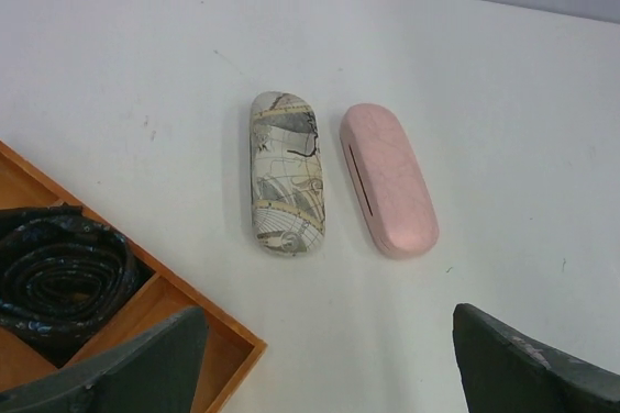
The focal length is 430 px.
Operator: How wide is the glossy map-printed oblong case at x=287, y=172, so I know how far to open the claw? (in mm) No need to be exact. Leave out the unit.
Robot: 59
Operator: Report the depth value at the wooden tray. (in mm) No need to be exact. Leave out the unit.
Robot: 311
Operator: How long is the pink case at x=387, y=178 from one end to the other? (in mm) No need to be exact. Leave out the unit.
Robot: 154
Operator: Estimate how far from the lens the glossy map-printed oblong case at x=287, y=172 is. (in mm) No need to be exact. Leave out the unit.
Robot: 354
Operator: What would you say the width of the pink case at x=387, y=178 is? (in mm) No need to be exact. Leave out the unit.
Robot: 63
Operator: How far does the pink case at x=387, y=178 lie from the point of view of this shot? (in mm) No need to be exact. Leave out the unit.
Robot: 382
